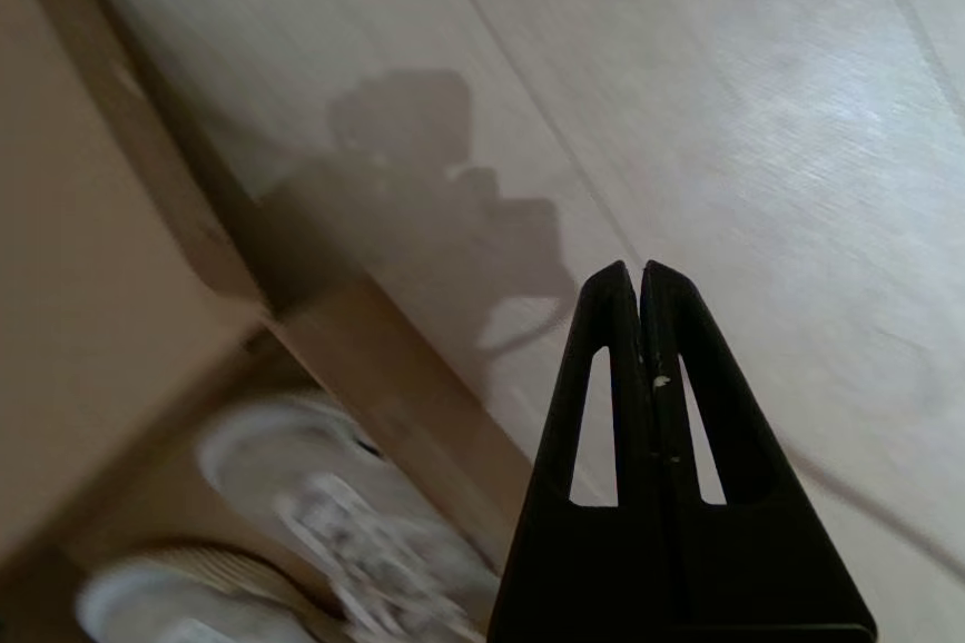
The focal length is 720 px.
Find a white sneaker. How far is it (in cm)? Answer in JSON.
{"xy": [190, 611], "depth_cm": 47.0}
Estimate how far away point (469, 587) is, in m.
0.40
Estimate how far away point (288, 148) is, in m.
0.45
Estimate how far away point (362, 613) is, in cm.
40.1
